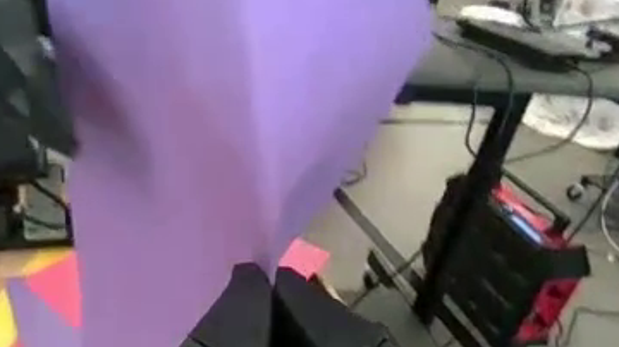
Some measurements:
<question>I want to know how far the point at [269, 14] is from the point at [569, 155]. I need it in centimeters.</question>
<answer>Approx. 394.2 cm</answer>
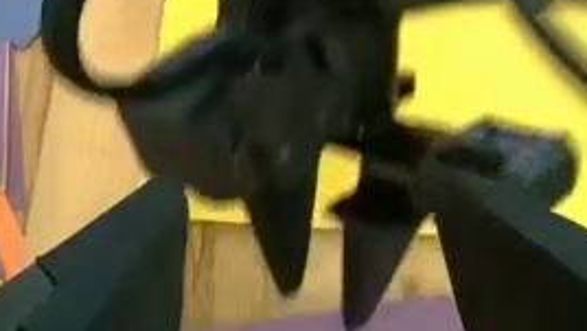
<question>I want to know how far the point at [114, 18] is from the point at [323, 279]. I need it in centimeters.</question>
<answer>Approx. 20.1 cm</answer>
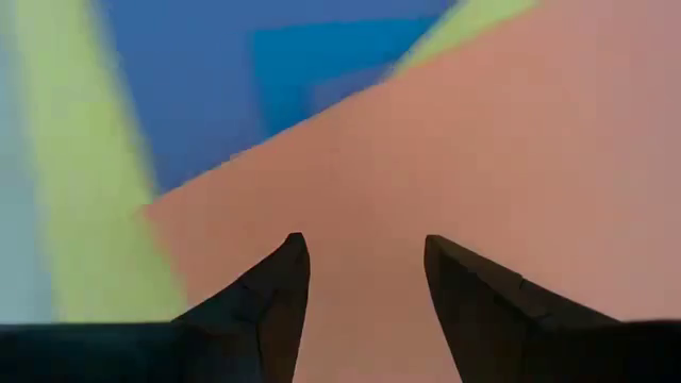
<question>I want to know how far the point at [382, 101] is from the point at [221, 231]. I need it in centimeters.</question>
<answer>Approx. 8.3 cm</answer>
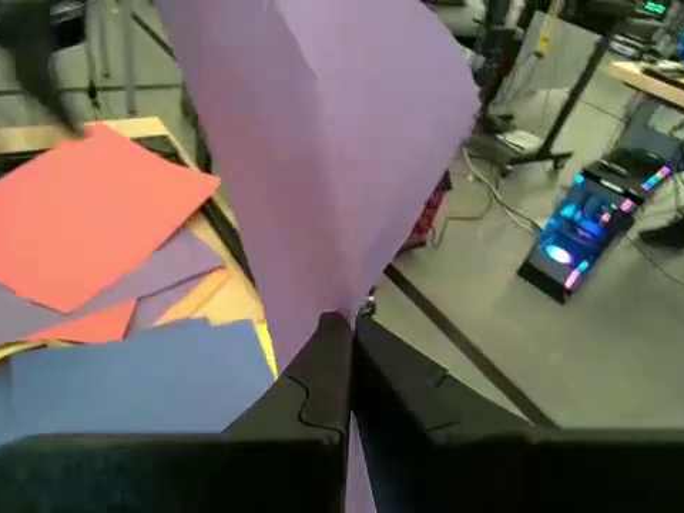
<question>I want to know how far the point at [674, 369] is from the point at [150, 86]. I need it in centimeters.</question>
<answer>Approx. 306.8 cm</answer>
